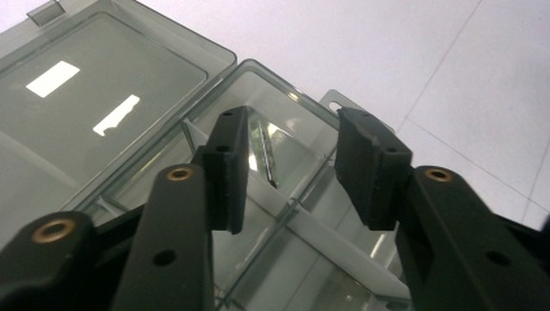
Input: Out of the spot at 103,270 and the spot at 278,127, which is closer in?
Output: the spot at 103,270
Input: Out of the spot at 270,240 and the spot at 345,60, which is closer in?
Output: the spot at 270,240
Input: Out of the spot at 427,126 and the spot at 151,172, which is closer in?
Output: the spot at 151,172
